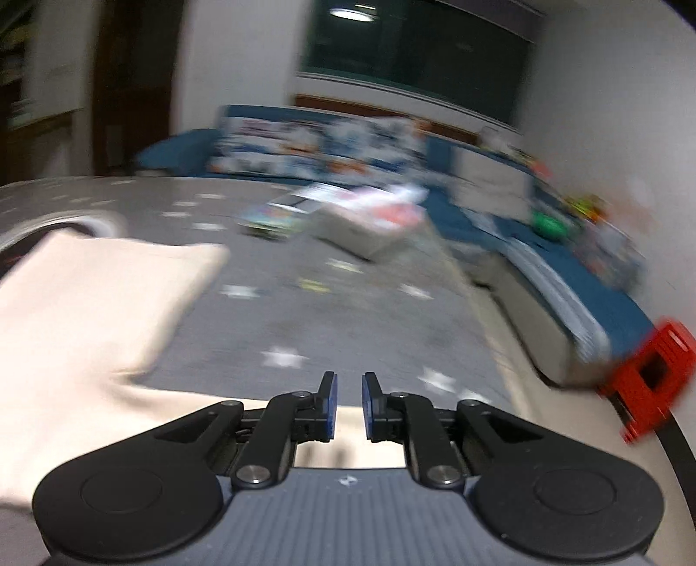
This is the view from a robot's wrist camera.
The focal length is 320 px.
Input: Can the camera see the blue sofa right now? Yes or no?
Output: yes
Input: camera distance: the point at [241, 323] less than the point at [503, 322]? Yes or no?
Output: yes
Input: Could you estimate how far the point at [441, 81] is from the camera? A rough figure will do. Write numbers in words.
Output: two hundred thirty centimetres
